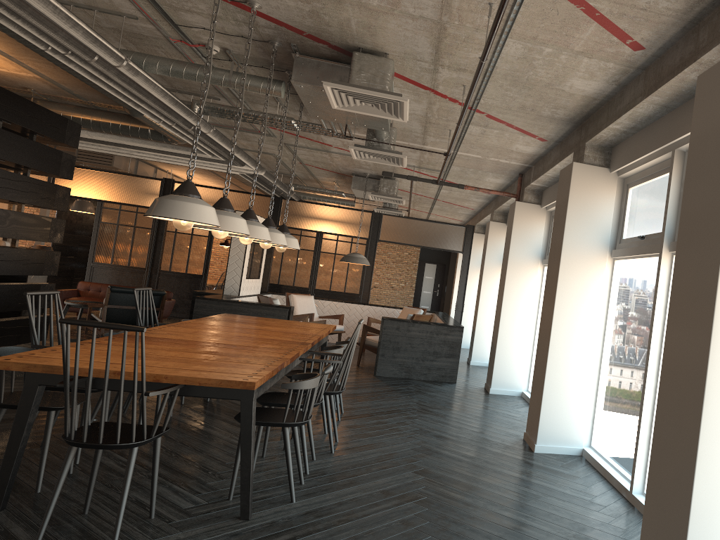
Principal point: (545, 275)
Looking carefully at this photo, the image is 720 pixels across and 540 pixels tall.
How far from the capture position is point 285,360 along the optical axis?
12.2 feet

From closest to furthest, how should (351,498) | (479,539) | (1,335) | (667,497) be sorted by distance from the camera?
(667,497) → (479,539) → (351,498) → (1,335)

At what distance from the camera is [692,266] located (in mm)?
2887

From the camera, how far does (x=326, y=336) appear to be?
20.2ft

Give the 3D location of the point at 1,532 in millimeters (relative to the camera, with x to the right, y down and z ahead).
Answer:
(-2511, 1186, 2702)

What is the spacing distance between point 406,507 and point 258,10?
3469mm

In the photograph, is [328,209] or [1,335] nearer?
[1,335]

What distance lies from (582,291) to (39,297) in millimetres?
3933

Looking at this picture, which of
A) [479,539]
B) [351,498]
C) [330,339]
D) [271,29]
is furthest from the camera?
[330,339]

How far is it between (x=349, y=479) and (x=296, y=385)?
0.91 metres

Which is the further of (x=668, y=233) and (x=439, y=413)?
(x=439, y=413)

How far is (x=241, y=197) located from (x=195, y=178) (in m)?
2.88

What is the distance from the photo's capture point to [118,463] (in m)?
3.73

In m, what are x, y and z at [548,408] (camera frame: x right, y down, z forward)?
(0.03, 1.20, 5.32)

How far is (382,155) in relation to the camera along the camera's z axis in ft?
21.2

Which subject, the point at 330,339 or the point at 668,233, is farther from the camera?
the point at 330,339

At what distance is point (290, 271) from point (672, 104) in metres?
10.9

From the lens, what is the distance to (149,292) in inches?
209

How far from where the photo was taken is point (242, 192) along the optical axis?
11638 mm

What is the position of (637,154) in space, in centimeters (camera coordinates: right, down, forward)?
(76, -101, 486)

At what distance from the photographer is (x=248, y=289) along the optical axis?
30.7ft

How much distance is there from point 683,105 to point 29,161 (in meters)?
6.77

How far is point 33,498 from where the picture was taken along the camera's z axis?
3.09 m
